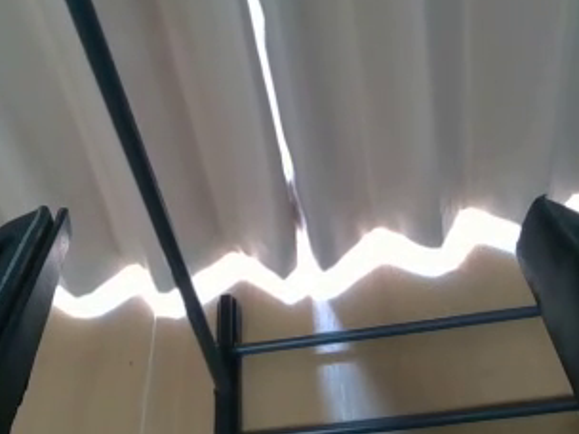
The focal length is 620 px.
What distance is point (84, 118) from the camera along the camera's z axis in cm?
93.3

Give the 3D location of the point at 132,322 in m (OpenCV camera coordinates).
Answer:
(-0.288, 0.190, 1.123)

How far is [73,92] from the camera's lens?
35.40 inches

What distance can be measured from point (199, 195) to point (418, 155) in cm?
35.4

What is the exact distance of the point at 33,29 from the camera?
83.6 centimetres

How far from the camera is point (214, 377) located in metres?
0.911

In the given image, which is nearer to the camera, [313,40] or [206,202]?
[313,40]

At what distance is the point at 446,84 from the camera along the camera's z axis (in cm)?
89.3

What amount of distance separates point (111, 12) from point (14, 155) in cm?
28.9

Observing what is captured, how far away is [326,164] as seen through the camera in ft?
3.231

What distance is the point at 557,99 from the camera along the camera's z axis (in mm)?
911

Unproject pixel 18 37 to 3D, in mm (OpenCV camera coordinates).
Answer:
(-367, -243, 838)

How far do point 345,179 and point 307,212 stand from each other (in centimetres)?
8.1

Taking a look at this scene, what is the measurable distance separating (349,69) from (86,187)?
46.6cm

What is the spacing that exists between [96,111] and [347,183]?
1.319ft

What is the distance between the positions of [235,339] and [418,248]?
35.0 centimetres

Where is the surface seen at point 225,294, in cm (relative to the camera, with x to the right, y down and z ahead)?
(-11.6, 13.5, 111.1)

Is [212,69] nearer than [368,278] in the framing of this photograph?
Yes

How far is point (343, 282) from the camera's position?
1.102 meters

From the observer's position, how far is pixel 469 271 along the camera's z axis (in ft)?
3.523

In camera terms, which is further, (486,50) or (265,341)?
(265,341)
